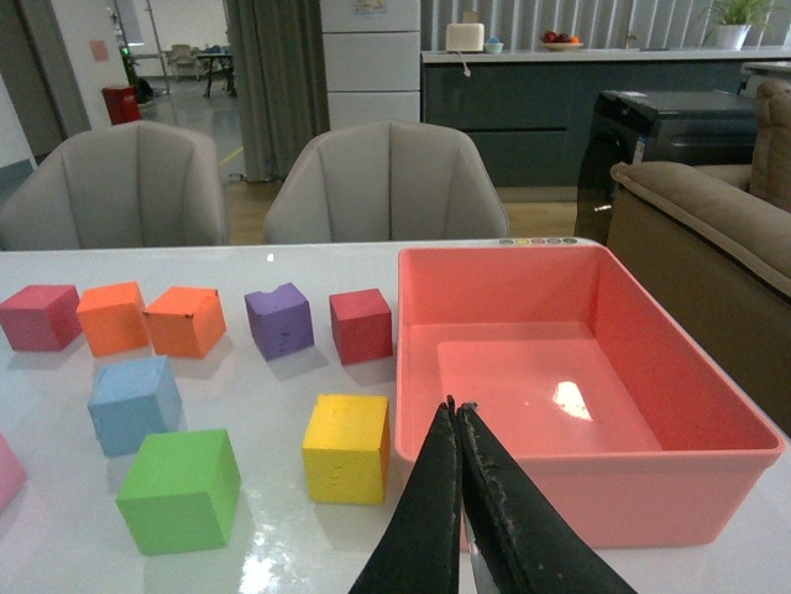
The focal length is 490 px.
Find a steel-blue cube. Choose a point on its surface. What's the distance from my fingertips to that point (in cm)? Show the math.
Where the fingertips would meet: pixel (434, 413), depth ≈ 10.0 cm
Steel-blue cube: pixel (134, 402), depth ≈ 42.3 cm
Forward = object depth − fingertip depth = 42.3 − 10.0 = 32.3 cm
Right of the fingertips ≈ -23.5 cm
Down from the fingertips ≈ 6.4 cm
Total distance = √(forward² + right² + down²) = √(32.3² + (-23.5)² + 6.4²) = 40.5 cm
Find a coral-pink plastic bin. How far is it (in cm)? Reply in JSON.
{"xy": [692, 408], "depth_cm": 39.9}
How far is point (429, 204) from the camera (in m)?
1.072
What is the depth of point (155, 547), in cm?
35.7
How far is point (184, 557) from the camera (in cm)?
36.2
